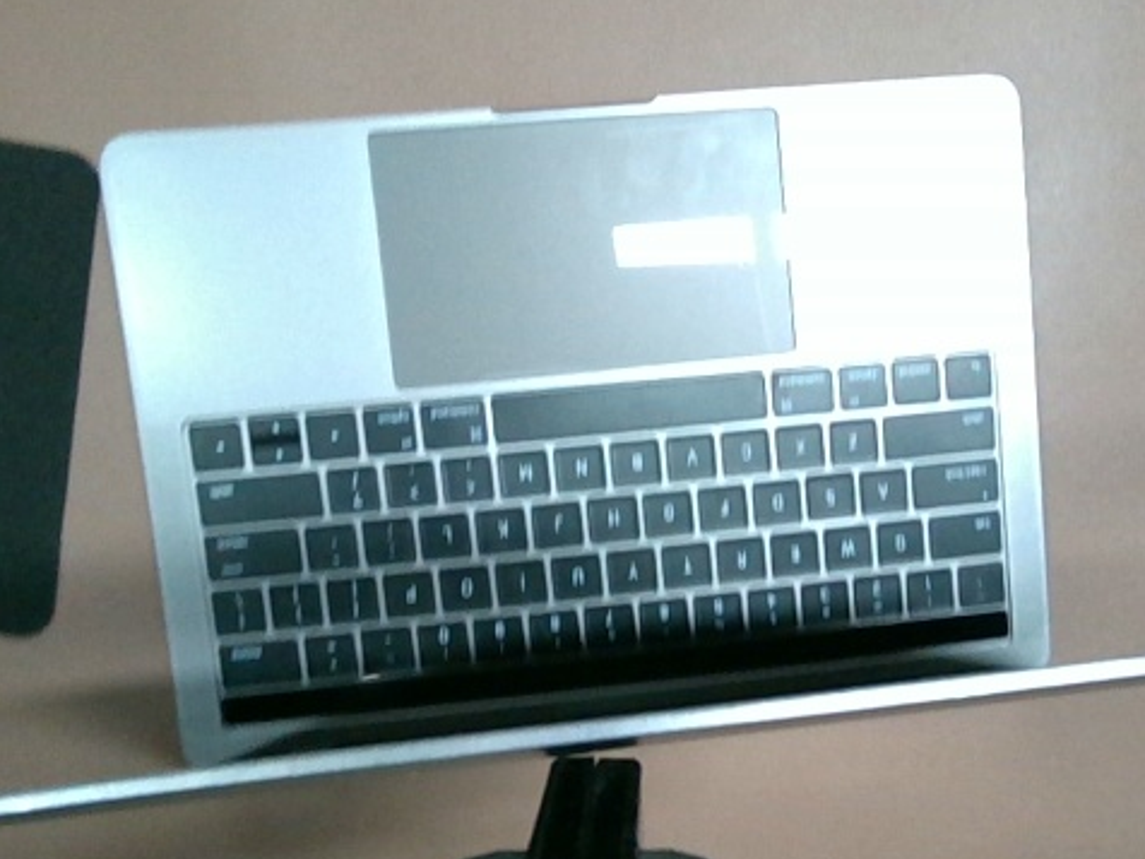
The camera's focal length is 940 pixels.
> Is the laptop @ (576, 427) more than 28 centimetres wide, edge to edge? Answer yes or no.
no
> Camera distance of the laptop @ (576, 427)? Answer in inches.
12.4 inches
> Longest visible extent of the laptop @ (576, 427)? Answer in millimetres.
303 millimetres
